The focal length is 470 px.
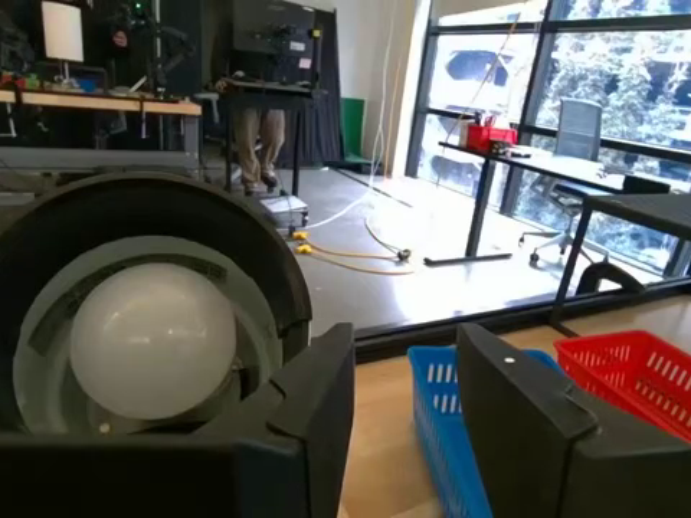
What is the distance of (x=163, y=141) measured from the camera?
9.110 ft

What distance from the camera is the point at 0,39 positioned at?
2.567 meters

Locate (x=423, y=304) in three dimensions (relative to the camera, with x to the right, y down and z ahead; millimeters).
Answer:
(410, 236, 2412)

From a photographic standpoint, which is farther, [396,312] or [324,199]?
[324,199]

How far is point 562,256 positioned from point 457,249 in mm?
778

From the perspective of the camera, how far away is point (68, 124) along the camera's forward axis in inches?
103.32

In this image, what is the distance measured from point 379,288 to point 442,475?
2301 mm

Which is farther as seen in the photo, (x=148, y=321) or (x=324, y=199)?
(x=324, y=199)

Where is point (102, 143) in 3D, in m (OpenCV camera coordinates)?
(-1.381, -0.661, 2.697)

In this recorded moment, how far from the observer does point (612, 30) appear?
332.7cm

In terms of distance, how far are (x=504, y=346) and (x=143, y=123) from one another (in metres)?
2.899

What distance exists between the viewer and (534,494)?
0.221 feet

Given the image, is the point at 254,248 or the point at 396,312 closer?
the point at 254,248

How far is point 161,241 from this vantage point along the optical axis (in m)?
0.189

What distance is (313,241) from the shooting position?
316.2 centimetres

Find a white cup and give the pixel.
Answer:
(150, 338)

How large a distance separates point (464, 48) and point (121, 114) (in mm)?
3343

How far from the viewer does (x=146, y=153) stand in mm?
2615
